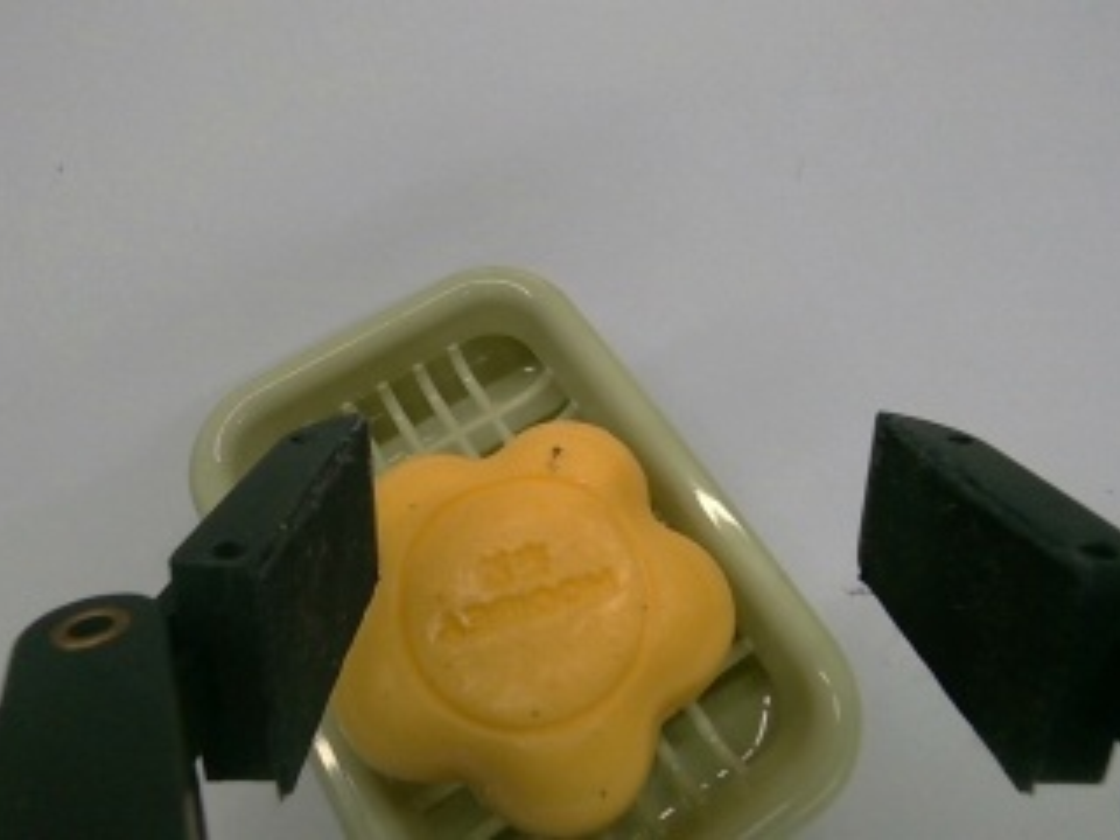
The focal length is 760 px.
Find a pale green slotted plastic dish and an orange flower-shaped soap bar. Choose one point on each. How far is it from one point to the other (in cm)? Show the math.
Pale green slotted plastic dish: at (481, 358), depth ~ 17.1 cm
Orange flower-shaped soap bar: at (547, 631), depth ~ 11.1 cm
Difference across the image ~ 4.7 cm
Depth difference = 17.1 - 11.1 = 6.0 cm
Total distance = sqrt(difference across the image**2 + depth difference**2) = sqrt(4.7**2 + 6.0**2) = 7.6 cm
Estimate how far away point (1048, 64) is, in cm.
22.8
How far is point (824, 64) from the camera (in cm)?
23.0
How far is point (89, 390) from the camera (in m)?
0.188
